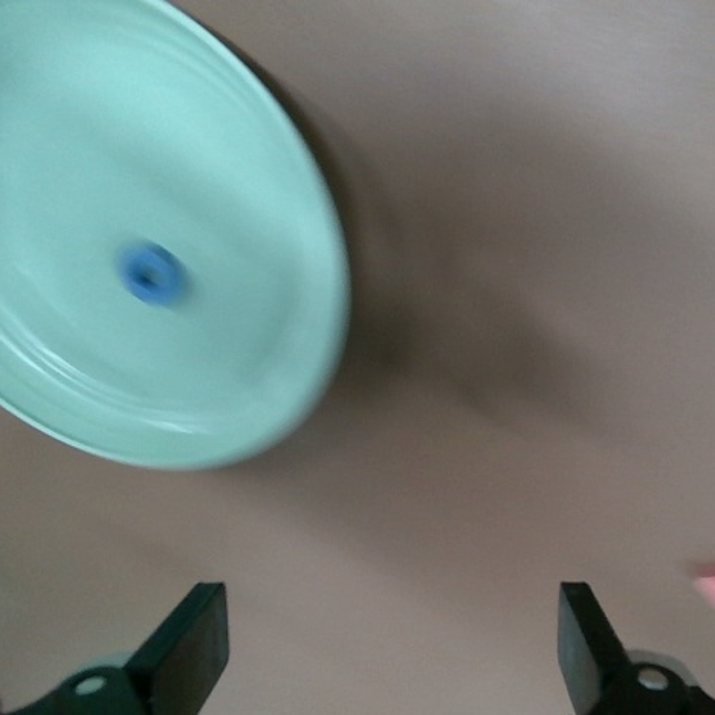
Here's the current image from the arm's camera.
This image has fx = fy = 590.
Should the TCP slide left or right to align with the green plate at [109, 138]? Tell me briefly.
Should be left.

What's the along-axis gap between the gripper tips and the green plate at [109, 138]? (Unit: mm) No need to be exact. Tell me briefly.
About 79 mm.

